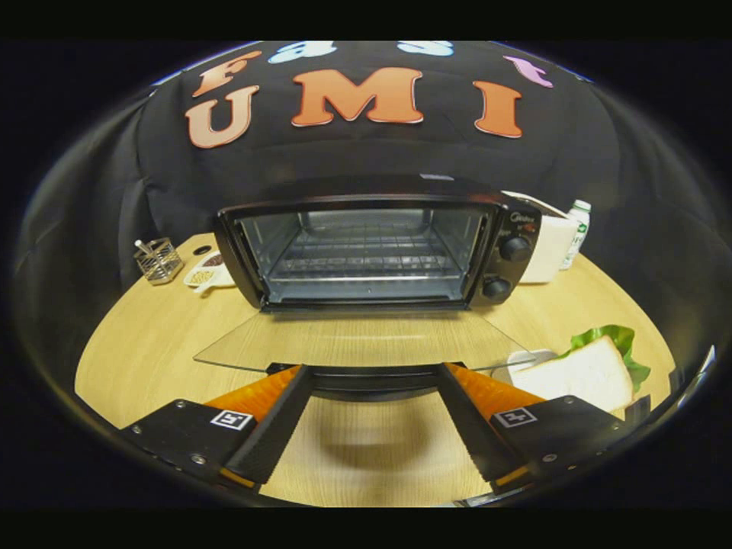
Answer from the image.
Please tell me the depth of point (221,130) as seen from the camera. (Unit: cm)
~51.1 centimeters
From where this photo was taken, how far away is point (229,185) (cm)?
~64.5 centimeters
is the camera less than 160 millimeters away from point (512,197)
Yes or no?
no
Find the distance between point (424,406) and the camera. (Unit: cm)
~22.6 centimeters
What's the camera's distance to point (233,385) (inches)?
~9.8 inches
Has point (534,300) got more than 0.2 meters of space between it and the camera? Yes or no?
yes
